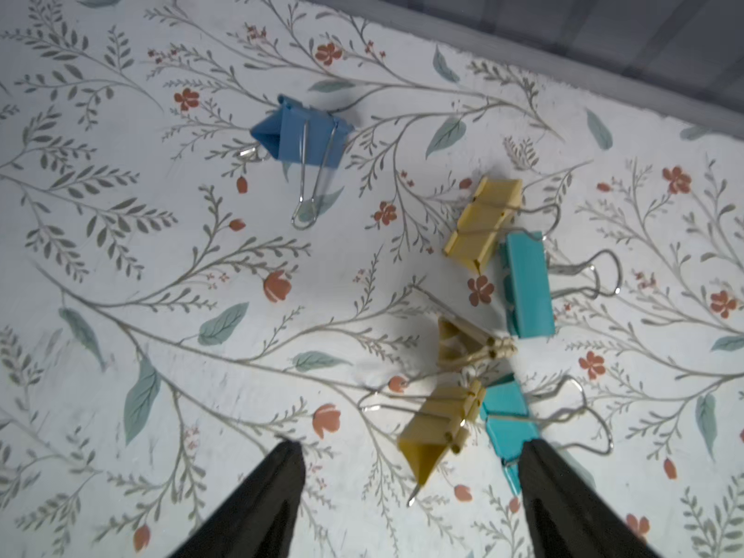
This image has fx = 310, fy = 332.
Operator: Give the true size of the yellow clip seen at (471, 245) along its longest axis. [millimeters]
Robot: 52 millimeters
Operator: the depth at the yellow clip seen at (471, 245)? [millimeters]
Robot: 170 millimeters
